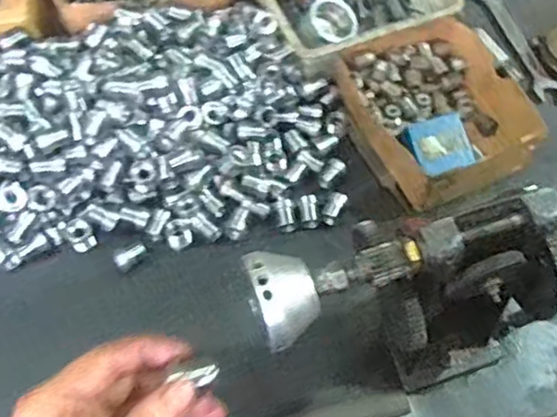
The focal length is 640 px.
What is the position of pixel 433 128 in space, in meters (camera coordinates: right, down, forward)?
(0.137, -0.071, 0.567)

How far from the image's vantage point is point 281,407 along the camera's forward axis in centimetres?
47.4

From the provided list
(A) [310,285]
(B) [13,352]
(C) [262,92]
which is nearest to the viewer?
(A) [310,285]

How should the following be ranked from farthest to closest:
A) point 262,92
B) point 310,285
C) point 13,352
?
point 262,92 → point 13,352 → point 310,285

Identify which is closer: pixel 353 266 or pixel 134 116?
pixel 353 266

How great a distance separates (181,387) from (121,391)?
0.134 feet

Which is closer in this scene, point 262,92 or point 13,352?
point 13,352

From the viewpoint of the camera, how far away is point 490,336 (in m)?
0.495

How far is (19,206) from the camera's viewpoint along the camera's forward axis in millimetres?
511

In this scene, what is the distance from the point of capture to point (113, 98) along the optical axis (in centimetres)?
53.4

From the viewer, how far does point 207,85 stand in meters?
0.570

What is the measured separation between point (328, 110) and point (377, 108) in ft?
0.148

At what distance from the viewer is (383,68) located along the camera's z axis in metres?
0.601

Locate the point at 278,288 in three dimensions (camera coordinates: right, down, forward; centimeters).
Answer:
(0.0, 4.1, 32.5)

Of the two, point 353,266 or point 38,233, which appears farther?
point 38,233

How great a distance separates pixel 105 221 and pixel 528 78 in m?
0.432

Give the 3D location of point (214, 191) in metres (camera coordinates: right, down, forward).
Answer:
(-0.056, -0.014, 0.560)

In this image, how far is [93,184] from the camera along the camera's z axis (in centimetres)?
54.1

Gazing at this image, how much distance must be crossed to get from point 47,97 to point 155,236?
156mm

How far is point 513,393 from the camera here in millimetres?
486

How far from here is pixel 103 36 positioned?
1.968 feet

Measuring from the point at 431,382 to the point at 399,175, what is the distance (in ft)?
0.597

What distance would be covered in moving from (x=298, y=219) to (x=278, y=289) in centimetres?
22.4
